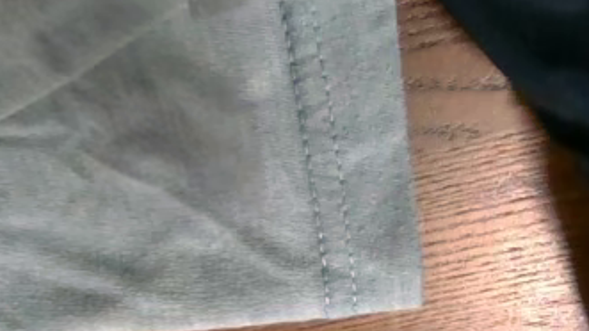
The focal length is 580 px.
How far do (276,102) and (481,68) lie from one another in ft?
0.141

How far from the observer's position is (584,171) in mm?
125

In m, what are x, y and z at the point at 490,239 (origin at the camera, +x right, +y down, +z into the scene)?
(0.045, 0.017, 0.143)

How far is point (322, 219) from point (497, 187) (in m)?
0.039

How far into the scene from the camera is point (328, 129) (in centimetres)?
12.9

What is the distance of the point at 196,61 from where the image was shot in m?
0.122

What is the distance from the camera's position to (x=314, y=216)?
13.6 centimetres

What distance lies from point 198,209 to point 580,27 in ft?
0.274

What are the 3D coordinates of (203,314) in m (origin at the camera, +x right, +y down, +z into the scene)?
(-0.023, 0.038, 0.144)

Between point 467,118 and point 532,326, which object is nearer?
point 467,118

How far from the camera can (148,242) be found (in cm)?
13.6

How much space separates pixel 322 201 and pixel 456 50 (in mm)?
43

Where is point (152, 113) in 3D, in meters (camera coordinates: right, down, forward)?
(-0.032, -0.012, 0.125)

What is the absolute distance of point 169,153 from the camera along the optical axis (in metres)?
0.129

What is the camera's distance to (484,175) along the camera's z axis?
5.38 inches

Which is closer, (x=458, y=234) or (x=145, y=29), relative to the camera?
(x=145, y=29)

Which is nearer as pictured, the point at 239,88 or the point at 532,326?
the point at 239,88

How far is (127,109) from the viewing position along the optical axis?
12.5 cm

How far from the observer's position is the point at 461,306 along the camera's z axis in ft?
0.488
